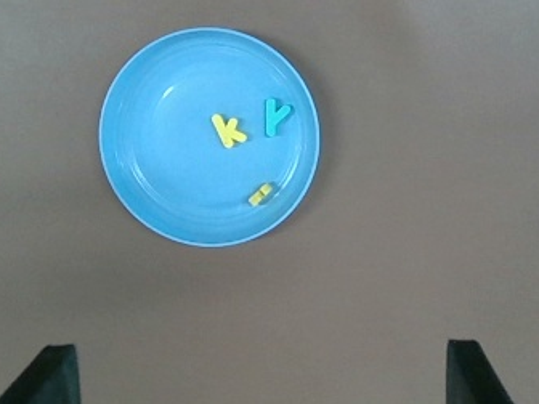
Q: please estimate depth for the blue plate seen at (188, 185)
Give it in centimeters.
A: 57.7 centimeters
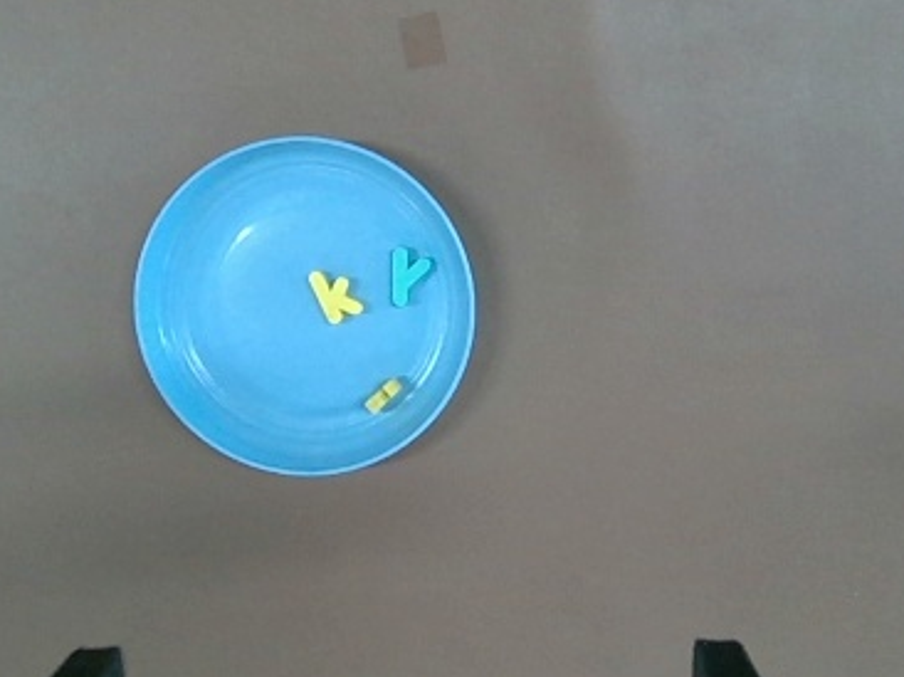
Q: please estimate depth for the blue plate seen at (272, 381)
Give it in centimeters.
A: 57.5 centimeters
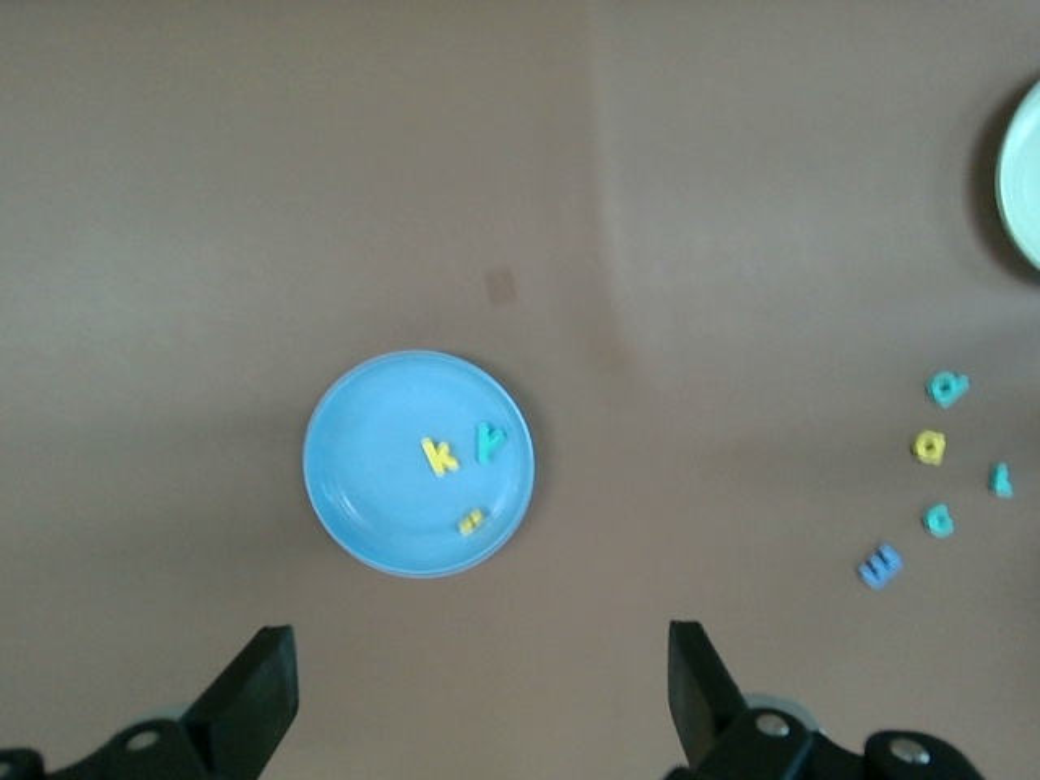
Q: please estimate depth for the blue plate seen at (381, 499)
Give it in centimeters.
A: 56.4 centimeters
